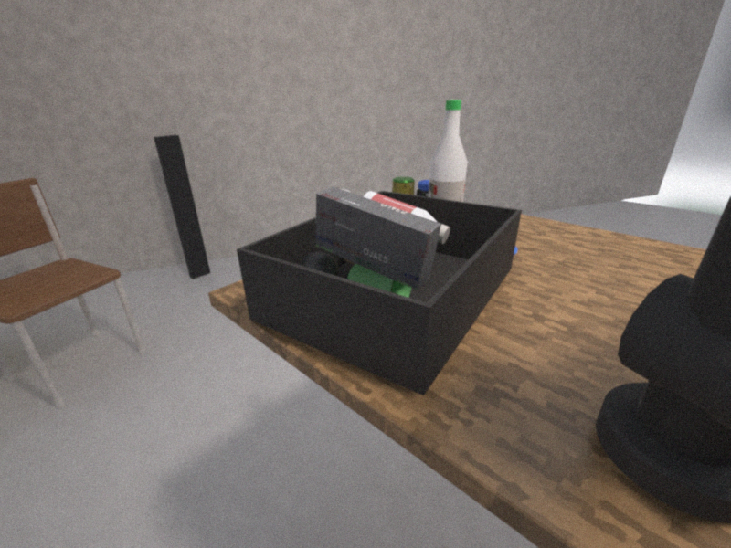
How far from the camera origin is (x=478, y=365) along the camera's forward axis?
0.468 metres

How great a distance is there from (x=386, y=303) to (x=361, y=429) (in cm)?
115.4

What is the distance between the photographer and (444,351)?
453 millimetres

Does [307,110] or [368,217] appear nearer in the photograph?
[368,217]

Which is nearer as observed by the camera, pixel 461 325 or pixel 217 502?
pixel 461 325

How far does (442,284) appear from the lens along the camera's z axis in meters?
0.660

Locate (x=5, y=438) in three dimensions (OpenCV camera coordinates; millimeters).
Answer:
(-1381, 632, 1394)

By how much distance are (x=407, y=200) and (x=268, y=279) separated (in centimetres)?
39.4

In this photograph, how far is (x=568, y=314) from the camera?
570mm

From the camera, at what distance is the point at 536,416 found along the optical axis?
0.393 meters

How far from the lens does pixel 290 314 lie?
20.00 inches

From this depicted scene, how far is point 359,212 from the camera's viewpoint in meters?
0.475

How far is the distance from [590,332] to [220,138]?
2.646m

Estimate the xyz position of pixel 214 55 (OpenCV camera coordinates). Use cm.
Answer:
(-97.6, -141.2, 234.8)

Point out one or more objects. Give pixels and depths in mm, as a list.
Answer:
- box [376, 236]: 476 mm

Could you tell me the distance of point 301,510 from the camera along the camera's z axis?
3.727 feet

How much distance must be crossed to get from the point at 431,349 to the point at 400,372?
1.99 inches

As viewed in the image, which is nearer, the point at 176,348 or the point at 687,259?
the point at 687,259
